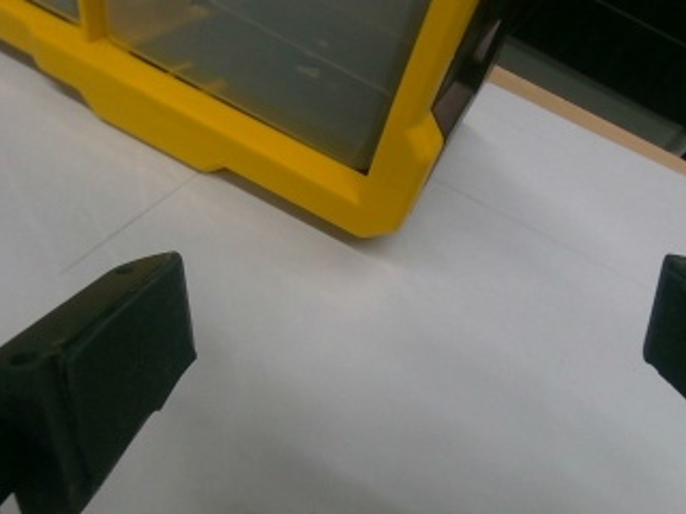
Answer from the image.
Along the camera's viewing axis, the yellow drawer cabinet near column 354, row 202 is 15.9 centimetres out.
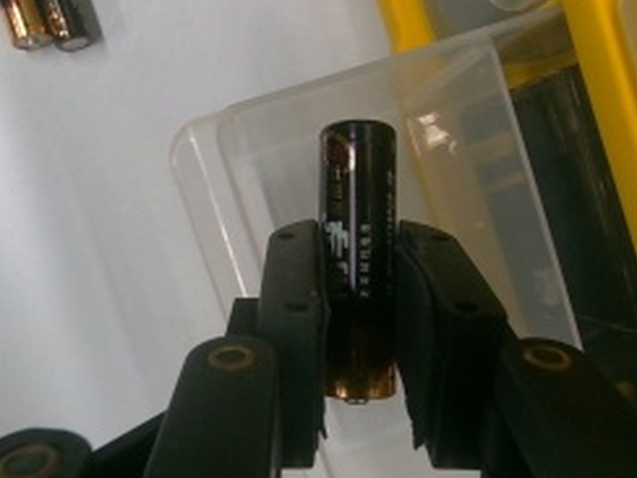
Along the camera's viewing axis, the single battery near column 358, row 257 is 9.7 centimetres out.
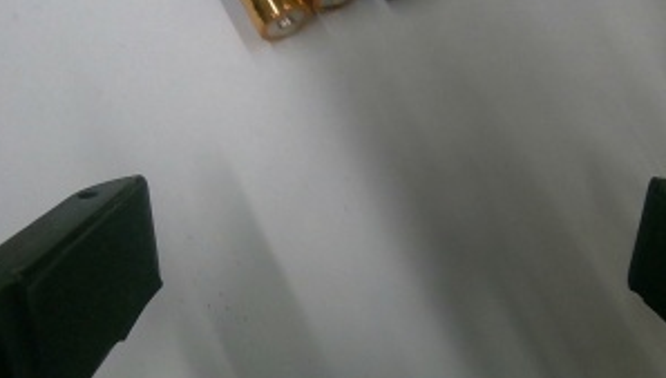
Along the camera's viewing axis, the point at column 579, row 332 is 11.7 centimetres out.
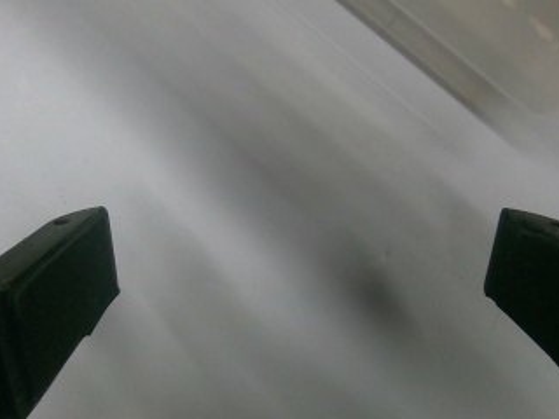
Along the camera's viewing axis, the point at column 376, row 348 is 11.7 centimetres out.
